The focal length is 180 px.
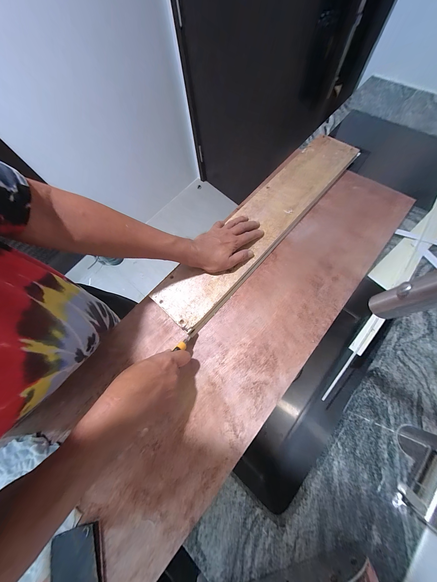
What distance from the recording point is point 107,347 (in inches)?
14.42

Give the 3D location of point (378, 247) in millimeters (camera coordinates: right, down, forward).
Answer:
(351, -95, 403)

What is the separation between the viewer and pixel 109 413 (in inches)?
8.28

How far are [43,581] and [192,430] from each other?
0.26 meters

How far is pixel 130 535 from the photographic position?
0.27m

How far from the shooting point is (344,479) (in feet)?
0.95

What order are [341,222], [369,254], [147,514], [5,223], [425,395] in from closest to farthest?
[5,223] → [147,514] → [425,395] → [369,254] → [341,222]

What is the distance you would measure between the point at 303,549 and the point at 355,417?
7.86 inches

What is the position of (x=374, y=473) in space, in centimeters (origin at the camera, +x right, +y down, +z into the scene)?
(24.7, 28.9, 29.0)

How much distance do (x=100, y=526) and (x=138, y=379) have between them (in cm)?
24.5

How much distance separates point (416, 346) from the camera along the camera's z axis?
35.1cm

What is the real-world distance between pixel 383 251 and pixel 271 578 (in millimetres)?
612

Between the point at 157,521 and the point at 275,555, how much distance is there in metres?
0.18

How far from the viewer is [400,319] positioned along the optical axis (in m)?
0.37

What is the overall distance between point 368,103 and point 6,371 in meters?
1.12

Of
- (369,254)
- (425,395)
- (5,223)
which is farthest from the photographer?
(369,254)

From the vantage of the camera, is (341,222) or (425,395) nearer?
(425,395)

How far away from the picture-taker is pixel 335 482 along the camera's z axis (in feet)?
0.95

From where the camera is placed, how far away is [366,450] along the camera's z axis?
30.2 cm

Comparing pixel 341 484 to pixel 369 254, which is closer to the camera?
pixel 341 484

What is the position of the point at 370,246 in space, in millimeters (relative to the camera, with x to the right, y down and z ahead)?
(338, -100, 409)

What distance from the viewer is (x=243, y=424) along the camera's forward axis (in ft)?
1.01

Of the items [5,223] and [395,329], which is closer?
[5,223]
